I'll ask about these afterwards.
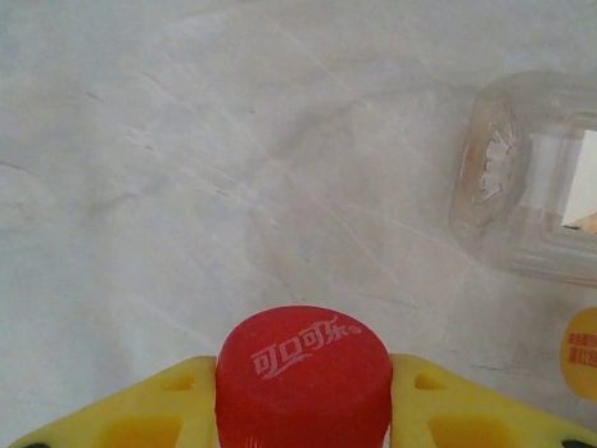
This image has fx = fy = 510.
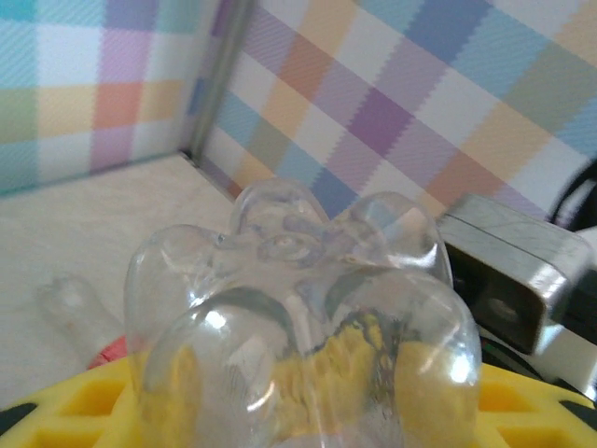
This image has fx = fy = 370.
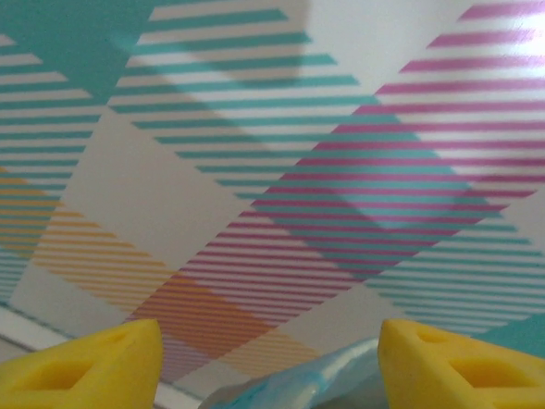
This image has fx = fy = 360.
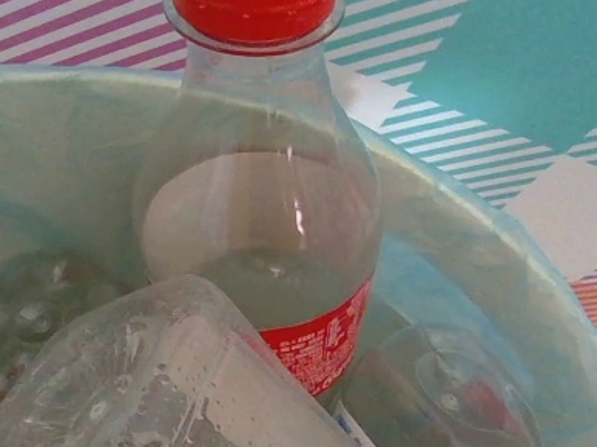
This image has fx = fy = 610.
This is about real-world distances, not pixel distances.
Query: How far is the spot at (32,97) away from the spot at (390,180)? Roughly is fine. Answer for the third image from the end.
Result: I get 57 centimeters.
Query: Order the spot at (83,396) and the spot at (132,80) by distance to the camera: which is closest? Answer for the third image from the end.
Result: The spot at (83,396).
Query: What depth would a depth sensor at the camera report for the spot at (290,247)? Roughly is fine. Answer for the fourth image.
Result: Maybe 15 centimeters.
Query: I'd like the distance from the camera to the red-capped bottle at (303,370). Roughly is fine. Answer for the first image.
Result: That's 8 centimeters.
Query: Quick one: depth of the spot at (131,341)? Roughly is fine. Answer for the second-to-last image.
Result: About 8 centimeters from the camera.
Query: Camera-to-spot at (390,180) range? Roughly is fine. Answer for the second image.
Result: 66 centimeters or so.
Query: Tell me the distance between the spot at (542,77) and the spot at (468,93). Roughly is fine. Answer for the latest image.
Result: Looks like 3 centimeters.
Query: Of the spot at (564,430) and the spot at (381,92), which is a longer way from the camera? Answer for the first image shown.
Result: I think the spot at (381,92).
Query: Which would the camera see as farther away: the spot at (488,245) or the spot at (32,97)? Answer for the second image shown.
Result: The spot at (32,97).
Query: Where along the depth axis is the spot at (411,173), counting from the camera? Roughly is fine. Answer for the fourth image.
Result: I'd say 18 centimeters.
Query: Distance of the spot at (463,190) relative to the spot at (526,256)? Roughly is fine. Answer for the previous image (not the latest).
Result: roughly 6 centimeters
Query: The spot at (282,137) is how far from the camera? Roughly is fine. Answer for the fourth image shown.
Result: Estimated at 14 centimeters.
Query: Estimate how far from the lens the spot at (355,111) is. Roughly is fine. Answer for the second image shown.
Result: It's 65 centimeters away.
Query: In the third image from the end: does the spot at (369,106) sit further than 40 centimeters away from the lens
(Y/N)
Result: Y
